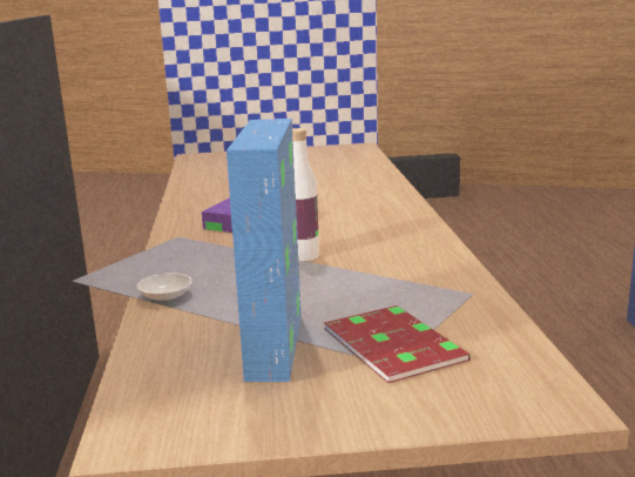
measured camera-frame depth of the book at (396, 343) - 1.02 m
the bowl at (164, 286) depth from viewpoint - 1.26 m
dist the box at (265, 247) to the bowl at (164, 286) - 0.42 m
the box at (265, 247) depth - 0.89 m
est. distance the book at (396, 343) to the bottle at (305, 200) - 0.39 m
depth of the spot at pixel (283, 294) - 0.91 m
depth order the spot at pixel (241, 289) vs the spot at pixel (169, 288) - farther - The spot at pixel (169, 288)
